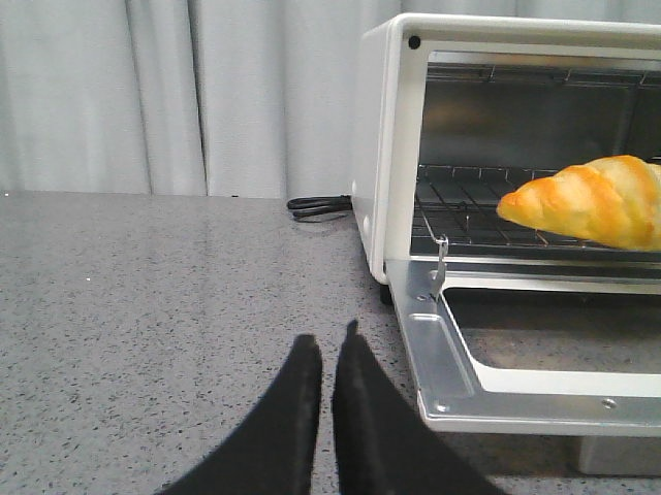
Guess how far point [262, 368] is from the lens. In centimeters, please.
roughly 30.7 cm
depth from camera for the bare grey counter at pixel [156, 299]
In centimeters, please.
roughly 38.9 cm
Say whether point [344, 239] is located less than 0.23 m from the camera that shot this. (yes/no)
no
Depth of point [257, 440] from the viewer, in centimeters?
roughly 6.8 cm
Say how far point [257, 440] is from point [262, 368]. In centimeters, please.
roughly 24.8 cm
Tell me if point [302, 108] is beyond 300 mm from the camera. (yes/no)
yes
